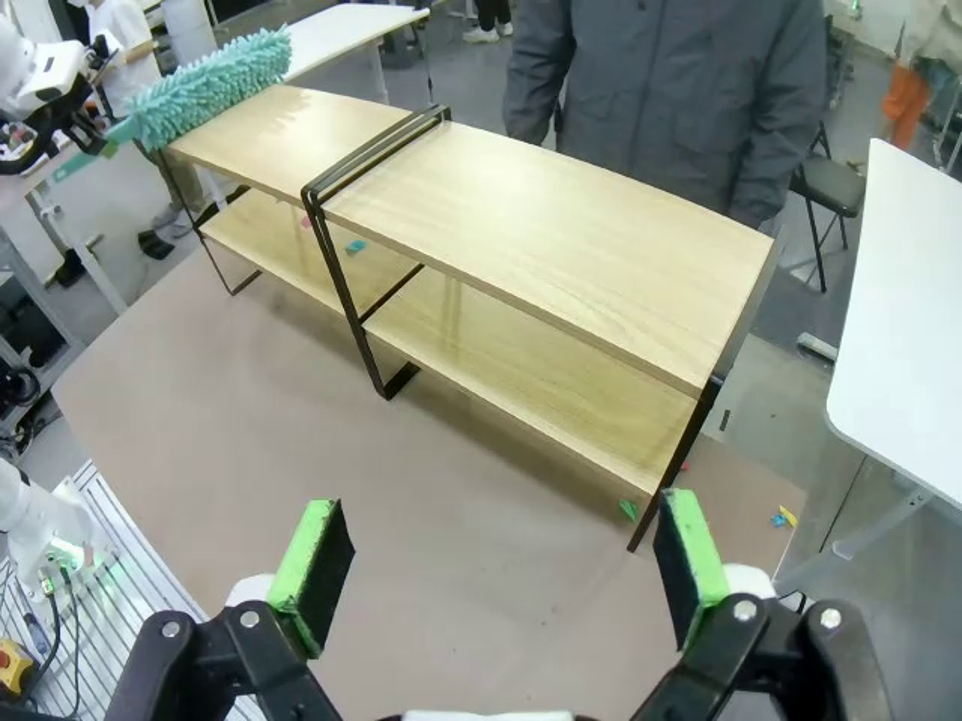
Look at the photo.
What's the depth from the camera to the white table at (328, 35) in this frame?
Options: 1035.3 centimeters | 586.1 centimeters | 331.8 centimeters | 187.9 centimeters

187.9 centimeters

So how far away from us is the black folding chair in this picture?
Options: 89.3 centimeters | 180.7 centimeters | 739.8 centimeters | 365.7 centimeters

180.7 centimeters

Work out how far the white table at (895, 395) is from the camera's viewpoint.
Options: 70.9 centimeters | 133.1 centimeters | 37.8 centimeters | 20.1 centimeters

70.9 centimeters

